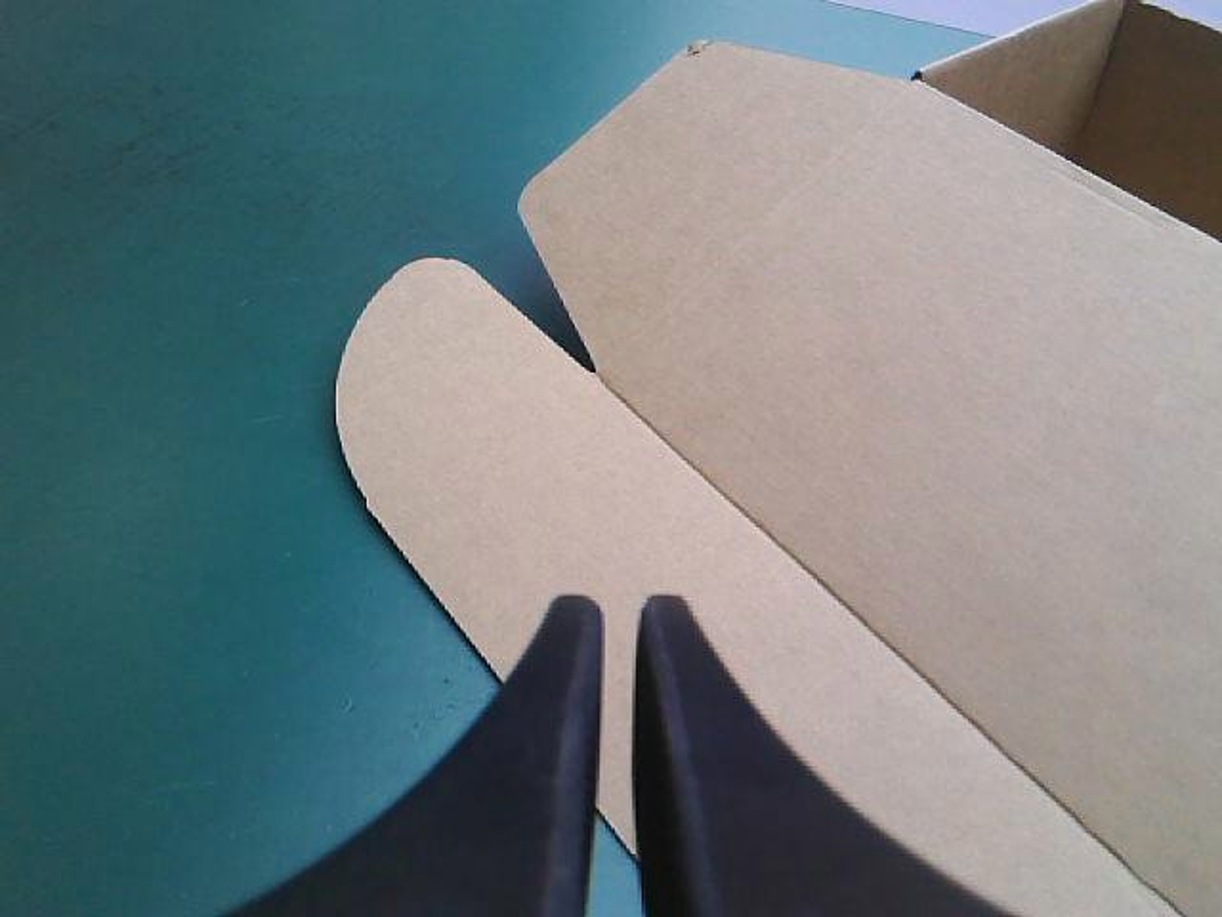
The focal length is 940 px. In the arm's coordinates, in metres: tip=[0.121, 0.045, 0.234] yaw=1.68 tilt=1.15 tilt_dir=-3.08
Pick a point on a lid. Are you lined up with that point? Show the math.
Lid: pixel (881, 344)
Where the gripper would land, going straight down: below the image
Gap right in the image ≈ 0.110 m
Gap up in the image ≈ 0.202 m
Image right, in the arm's axes = (cos(yaw), sin(yaw)) = (cos(1.68), sin(1.68)) = (-0.109, 0.994)
Image up, in the arm's axes = (-sin(yaw), cos(yaw)) = (-0.994, -0.109)
Move = gap right × image right + gap up × image up = 0.110 × (-0.109, 0.994) + 0.202 × (-0.994, -0.109) = (-0.213, 0.087) m
New position = tip + move = (0.121, 0.045) + (-0.213, 0.087) = (-0.092, 0.132) m
Distance to move = √((-0.213)² + 0.087²) = 0.230 m
Lined up (within 0.02 m)? 0.230 ≥ 0.02, so no
